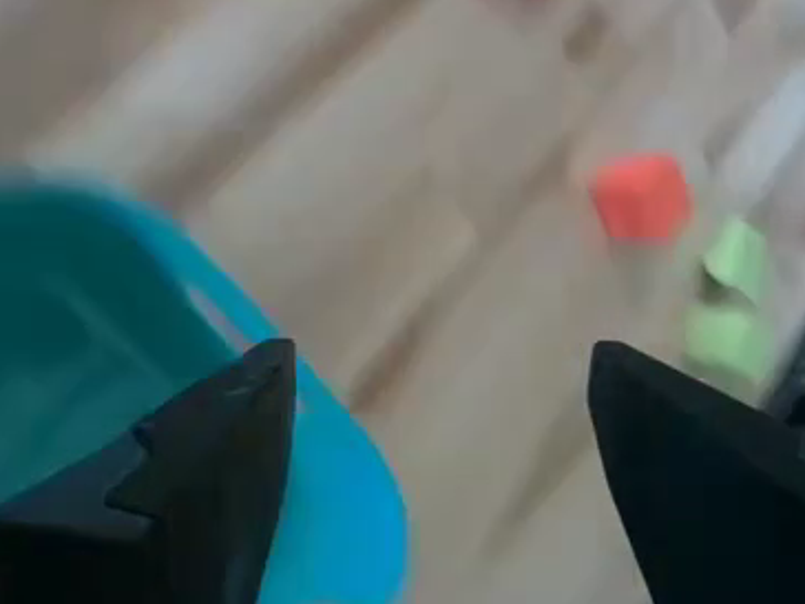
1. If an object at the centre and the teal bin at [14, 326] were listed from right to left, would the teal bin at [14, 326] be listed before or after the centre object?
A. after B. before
A.
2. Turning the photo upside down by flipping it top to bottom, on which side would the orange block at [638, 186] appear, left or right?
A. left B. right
B.
